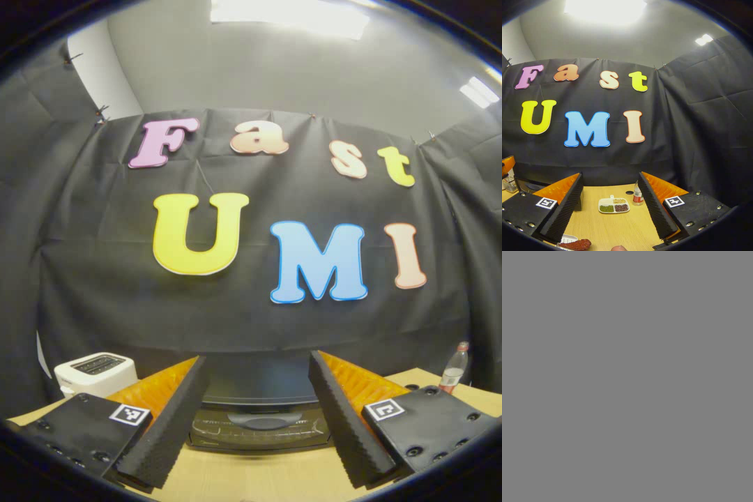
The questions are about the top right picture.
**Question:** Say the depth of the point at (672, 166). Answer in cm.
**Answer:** 91.8

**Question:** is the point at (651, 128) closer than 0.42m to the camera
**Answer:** No.

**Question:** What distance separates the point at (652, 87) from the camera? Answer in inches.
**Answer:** 42.8

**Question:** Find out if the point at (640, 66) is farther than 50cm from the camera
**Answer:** Yes.

